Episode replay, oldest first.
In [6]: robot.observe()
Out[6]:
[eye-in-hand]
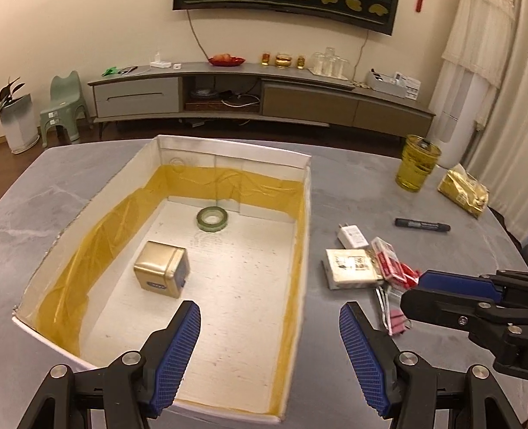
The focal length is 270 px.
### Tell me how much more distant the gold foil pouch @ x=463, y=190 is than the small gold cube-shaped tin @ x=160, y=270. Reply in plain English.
With the small gold cube-shaped tin @ x=160, y=270 set to zero depth, the gold foil pouch @ x=463, y=190 sits at 9.5 inches.

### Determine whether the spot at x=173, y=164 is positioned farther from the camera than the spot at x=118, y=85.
No

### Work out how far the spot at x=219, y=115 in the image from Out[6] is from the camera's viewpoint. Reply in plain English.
The depth of the spot at x=219, y=115 in the image from Out[6] is 61.0 inches.

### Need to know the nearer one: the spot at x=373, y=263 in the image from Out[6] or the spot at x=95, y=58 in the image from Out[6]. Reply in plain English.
Of the spot at x=373, y=263 in the image from Out[6] and the spot at x=95, y=58 in the image from Out[6], the lower depth value goes to the spot at x=373, y=263 in the image from Out[6].

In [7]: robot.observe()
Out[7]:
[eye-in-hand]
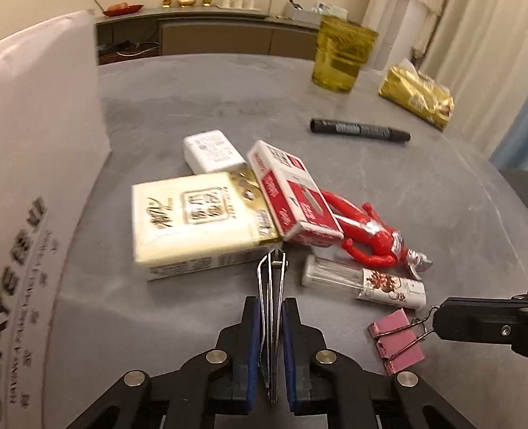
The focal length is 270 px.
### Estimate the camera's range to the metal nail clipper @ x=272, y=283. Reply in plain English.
The depth of the metal nail clipper @ x=272, y=283 is 5.2 inches.

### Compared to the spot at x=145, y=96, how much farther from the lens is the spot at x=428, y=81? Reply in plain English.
The difference in camera distance, the spot at x=428, y=81 minus the spot at x=145, y=96, is 4.3 inches.

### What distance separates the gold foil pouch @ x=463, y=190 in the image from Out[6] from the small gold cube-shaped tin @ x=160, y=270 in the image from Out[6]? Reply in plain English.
The distance from the gold foil pouch @ x=463, y=190 in the image from Out[6] to the small gold cube-shaped tin @ x=160, y=270 in the image from Out[6] is 25.9 inches.

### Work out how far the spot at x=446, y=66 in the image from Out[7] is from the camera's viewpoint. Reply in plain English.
From where the picture was taken, the spot at x=446, y=66 in the image from Out[7] is about 48.3 inches away.

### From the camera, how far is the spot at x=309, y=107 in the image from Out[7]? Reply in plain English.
Looking through the camera, the spot at x=309, y=107 in the image from Out[7] is about 11.8 inches away.

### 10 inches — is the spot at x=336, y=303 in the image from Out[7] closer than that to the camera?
Yes

